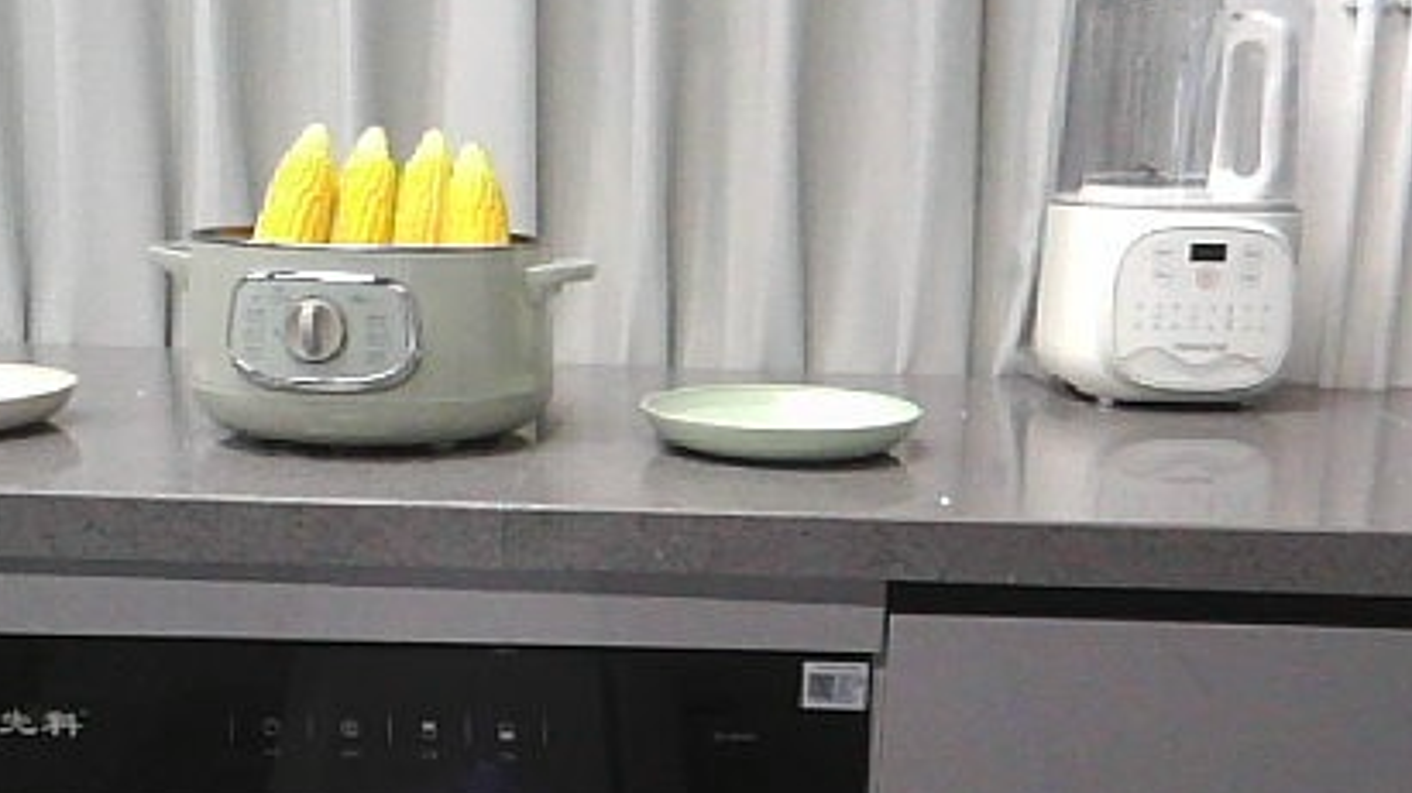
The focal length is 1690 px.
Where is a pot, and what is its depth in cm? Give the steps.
Pixel: (314, 345)
Opposite edges: (184, 332), (551, 346)
Apparent size = √((551 − 184)² + (346 − 332)²) = 367 px
Physical size ≈ 23.9 cm
Distance = focal length × physical size / apparent size = 1690 × 23.9 / 367 = 110.1 cm
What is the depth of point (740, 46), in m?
1.535
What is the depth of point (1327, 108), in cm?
154.1
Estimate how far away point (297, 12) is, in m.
1.540
